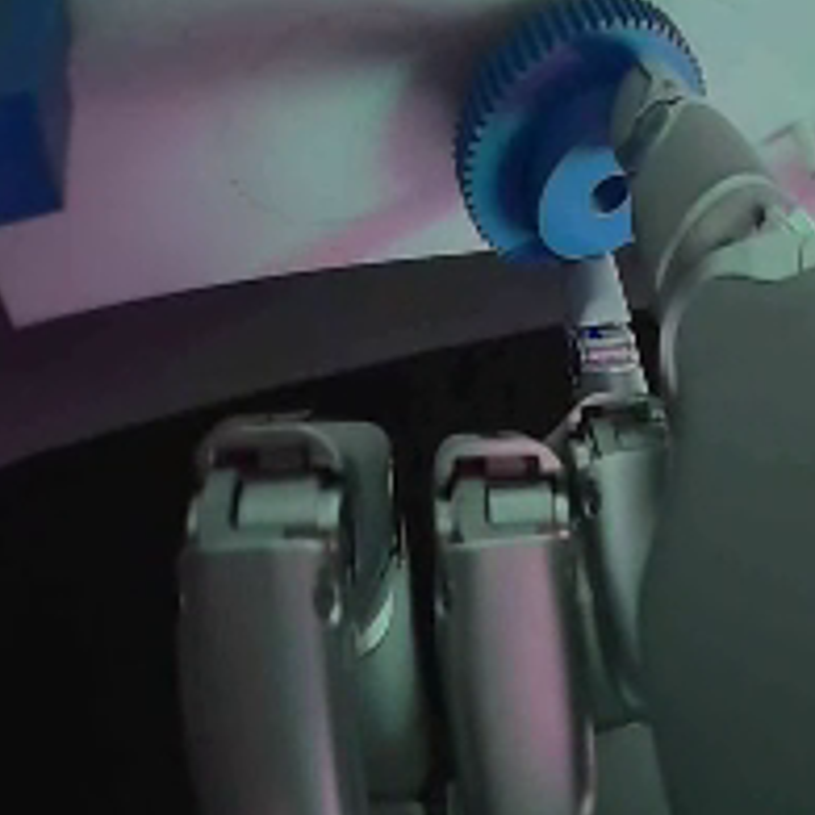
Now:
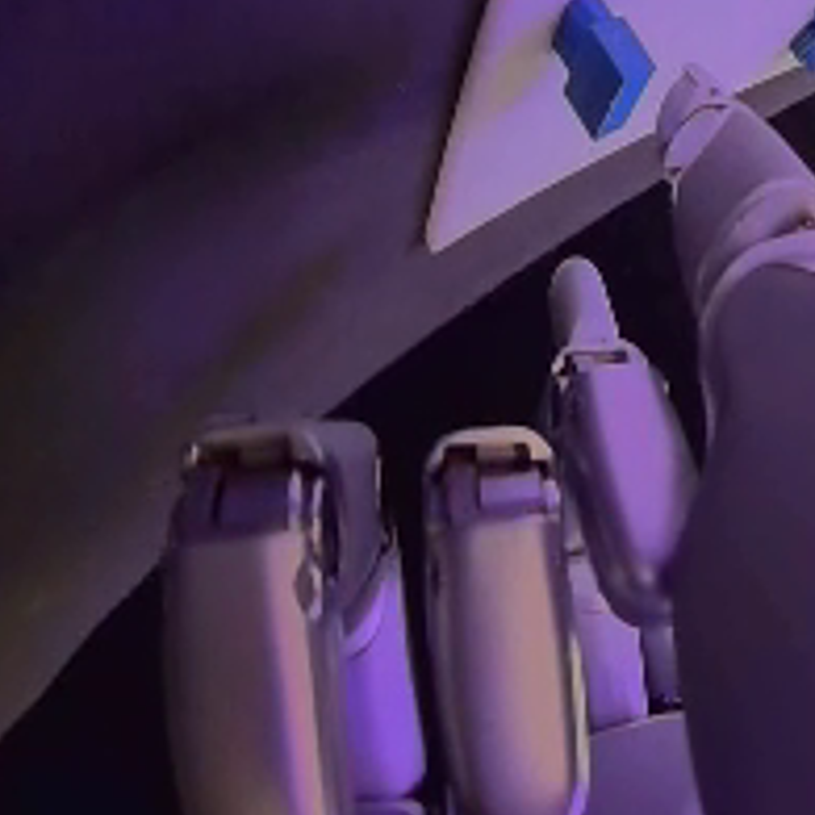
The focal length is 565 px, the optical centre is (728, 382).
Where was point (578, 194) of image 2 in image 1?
[360, 307]
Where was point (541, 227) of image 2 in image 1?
[307, 335]
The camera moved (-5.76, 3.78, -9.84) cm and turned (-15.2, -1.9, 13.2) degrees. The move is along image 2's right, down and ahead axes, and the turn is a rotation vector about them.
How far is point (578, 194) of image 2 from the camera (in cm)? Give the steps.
Same point in image 1: (360, 307)
Lens distortion: too large to triangulate
Depth ≈ 27.1 cm
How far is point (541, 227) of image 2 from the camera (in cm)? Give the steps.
Same point in image 1: (307, 335)
Lens distortion: too large to triangulate
Depth ≈ 27.0 cm
